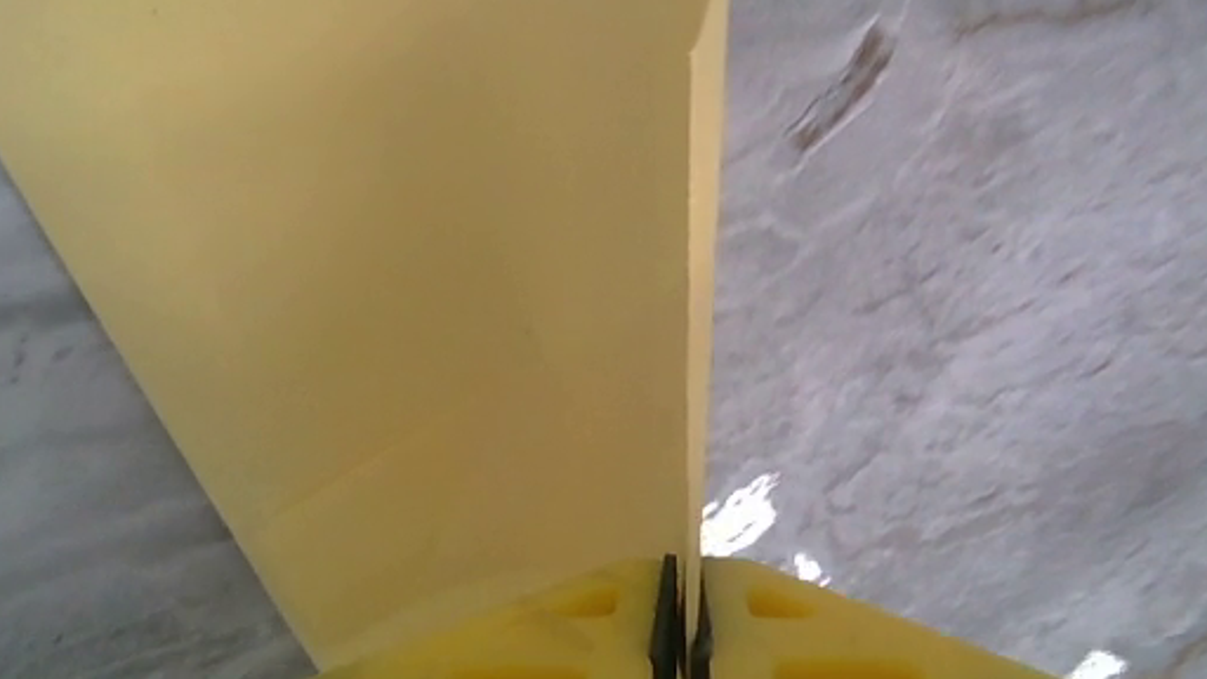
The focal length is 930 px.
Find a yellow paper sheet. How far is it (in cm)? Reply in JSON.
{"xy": [319, 1], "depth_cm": 9.9}
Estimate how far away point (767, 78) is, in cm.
12.5
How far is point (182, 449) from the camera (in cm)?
9.3
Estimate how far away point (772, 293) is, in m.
0.125
